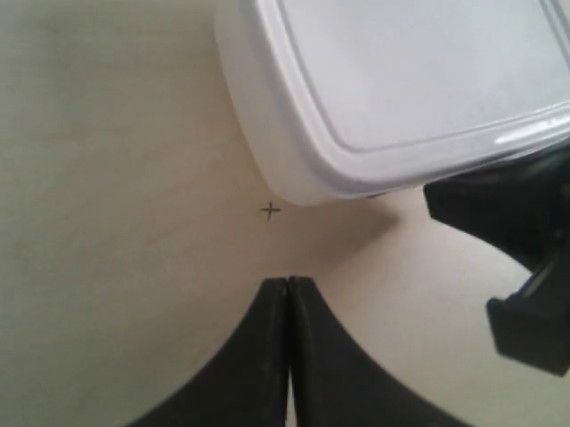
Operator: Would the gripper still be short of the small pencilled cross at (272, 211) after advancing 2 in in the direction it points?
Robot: yes
